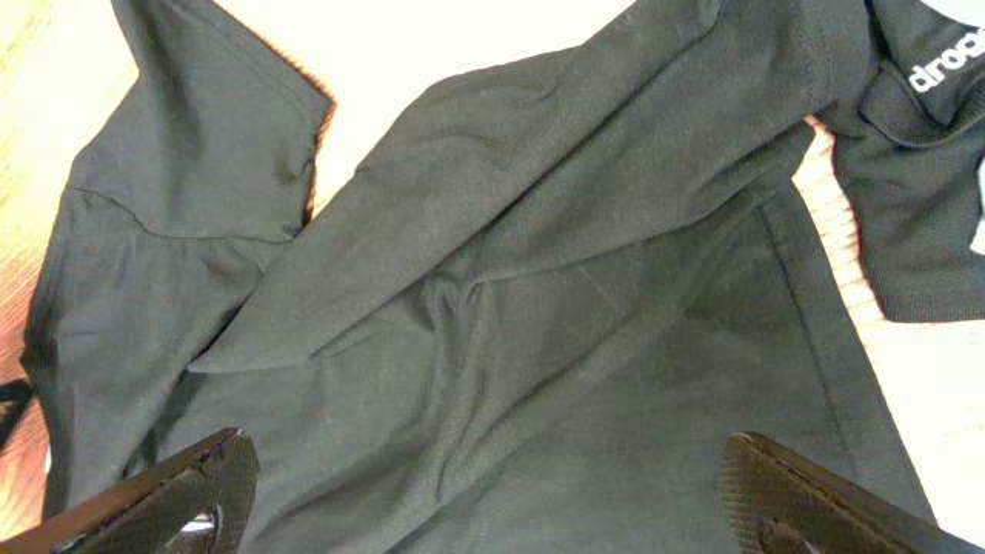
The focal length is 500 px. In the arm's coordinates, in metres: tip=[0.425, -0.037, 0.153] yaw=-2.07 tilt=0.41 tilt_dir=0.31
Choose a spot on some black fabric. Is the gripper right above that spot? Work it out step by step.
Black fabric: at (490, 353)
Where the gripper would land: (588, 300)
Error right in the image ≈ -0.050 m
Error up in the image ≈ -0.032 m
Image right, in the arm's axes = (cos(yaw), sin(yaw)) = (cos(-2.07), sin(-2.07)) = (-0.479, -0.878)
Image up, in the arm's axes = (-sin(yaw), cos(yaw)) = (0.878, -0.479)
Move = error right · image right + error up · image up = -0.050 · (-0.479, -0.878) + (-0.032) · (0.878, -0.479) = (-0.004, 0.059) m
New position = tip + move = (0.425, -0.037) + (-0.004, 0.059) = (0.421, 0.022) m
Distance to move = √((-0.004)² + 0.059²) = 0.059 m
Lined up (within 0.02 m)? 0.059 ≥ 0.02, so no
